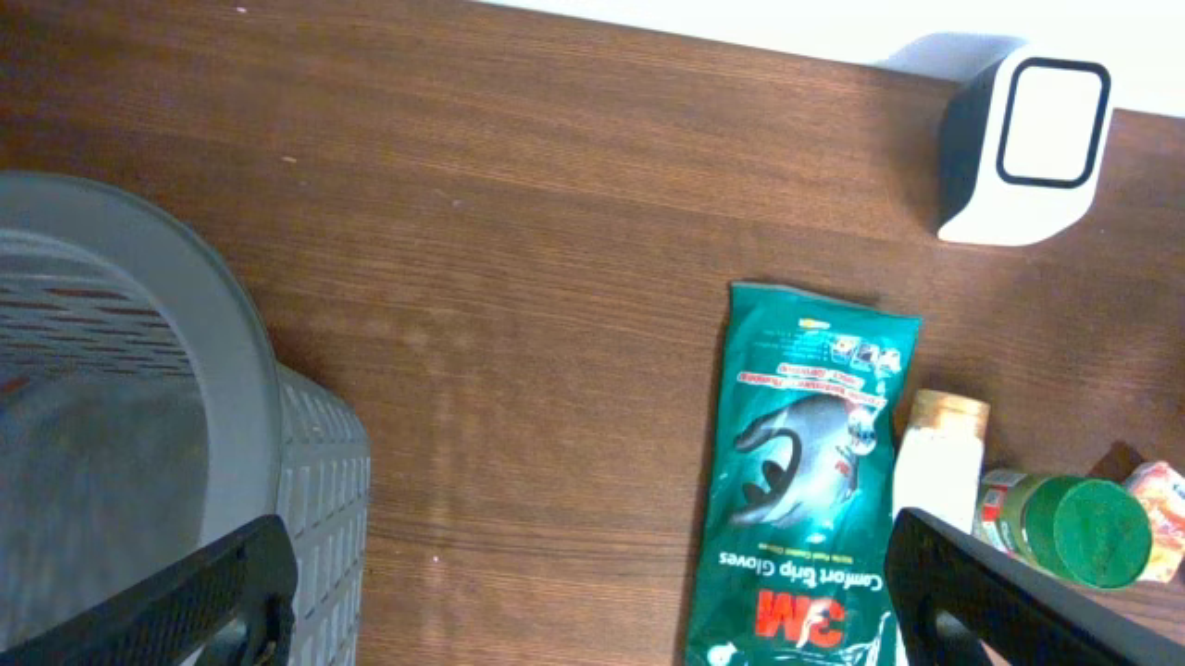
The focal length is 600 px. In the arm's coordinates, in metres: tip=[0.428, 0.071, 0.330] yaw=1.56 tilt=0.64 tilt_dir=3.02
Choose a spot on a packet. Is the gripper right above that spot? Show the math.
Packet: at (791, 607)
Where the gripper would land: (552, 466)
Error right in the image ≈ 0.163 m
Error up in the image ≈ -0.092 m
Image right, in the arm's axes = (cos(yaw), sin(yaw)) = (cos(1.56), sin(1.56)) = (0.011, 1.000)
Image up, in the arm's axes = (-sin(yaw), cos(yaw)) = (-1.000, 0.011)
Move = error right × image right + error up × image up = 0.163 × (0.011, 1.000) + (-0.092) × (-1.000, 0.011) = (0.094, 0.162) m
Target = tip + move = (0.428, 0.071) + (0.094, 0.162) = (0.522, 0.233) m
Distance to move = √(0.094² + 0.162²) = 0.187 m
Lined up (within 0.02 m)? 0.187 ≥ 0.02, so no
